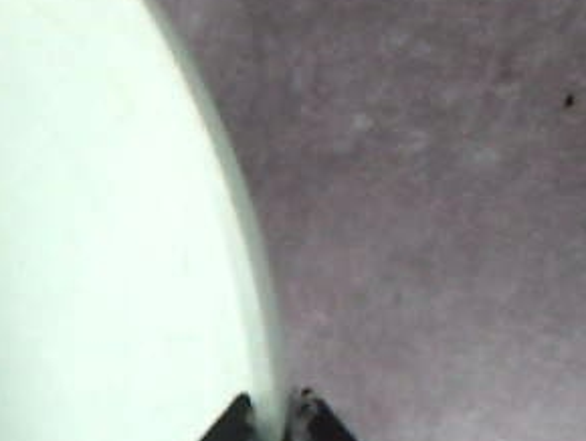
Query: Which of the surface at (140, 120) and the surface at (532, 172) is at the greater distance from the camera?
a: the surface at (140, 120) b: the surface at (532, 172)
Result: b
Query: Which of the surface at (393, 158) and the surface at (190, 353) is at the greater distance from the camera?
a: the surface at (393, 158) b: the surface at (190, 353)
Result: a
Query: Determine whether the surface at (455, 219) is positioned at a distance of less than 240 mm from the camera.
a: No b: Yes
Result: a
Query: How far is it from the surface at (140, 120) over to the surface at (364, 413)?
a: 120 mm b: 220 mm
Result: b
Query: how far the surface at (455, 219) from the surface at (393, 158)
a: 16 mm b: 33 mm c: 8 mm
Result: b
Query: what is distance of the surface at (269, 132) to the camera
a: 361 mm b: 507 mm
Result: a
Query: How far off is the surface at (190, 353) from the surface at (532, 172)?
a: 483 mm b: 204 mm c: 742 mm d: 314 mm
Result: b
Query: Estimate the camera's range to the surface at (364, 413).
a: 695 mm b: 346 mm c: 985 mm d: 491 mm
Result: b
